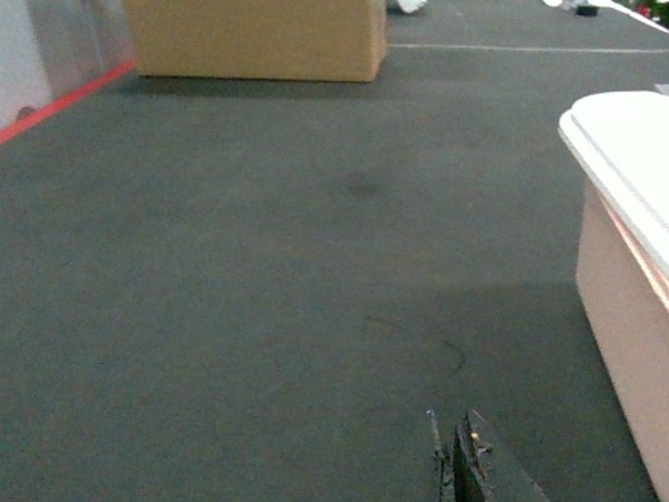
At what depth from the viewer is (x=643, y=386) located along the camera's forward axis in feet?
1.088

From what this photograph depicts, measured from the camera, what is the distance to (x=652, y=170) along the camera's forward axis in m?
0.330

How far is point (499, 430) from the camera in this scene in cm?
38.5

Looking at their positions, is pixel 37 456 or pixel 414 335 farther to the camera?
pixel 414 335

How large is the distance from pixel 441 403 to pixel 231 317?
195mm

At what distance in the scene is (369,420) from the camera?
1.315 feet

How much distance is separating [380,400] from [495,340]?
4.34 inches

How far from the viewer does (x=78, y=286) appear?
0.571 metres

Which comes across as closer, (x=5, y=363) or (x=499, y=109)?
(x=5, y=363)

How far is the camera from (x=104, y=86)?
1.215m

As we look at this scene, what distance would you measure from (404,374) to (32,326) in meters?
0.305

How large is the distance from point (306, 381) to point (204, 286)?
167 mm

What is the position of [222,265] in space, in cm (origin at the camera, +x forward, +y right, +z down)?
(59.4, -10.4, 1.4)

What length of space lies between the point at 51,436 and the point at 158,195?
39.4 centimetres

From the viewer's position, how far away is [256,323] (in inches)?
19.93

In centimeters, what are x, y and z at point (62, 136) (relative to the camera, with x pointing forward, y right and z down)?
(95.2, -39.4, -16.5)

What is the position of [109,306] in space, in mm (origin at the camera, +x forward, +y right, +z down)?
(540, -189, 48)

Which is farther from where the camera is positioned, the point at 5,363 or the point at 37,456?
the point at 5,363

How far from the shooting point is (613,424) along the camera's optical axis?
14.92 inches

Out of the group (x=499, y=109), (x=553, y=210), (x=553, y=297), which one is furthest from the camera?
(x=499, y=109)

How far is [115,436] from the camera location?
403mm

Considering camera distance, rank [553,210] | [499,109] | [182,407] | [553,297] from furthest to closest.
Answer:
[499,109] > [553,210] > [553,297] > [182,407]

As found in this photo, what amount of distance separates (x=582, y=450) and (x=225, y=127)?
2.456 ft
